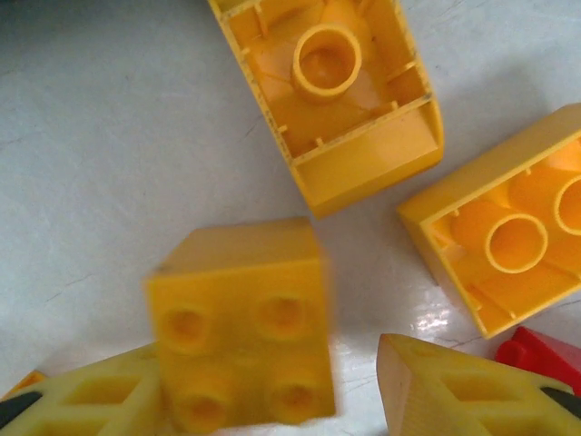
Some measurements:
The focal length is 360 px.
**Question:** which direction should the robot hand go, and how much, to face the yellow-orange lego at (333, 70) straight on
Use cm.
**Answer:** right: 1.0cm, then up: 6.7cm

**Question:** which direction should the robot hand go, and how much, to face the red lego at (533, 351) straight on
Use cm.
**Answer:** right: 6.5cm, then up: 0.0cm

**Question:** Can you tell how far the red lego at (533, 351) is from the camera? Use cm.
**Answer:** 9.3cm

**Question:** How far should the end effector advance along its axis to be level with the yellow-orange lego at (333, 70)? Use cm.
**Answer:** 1.9cm

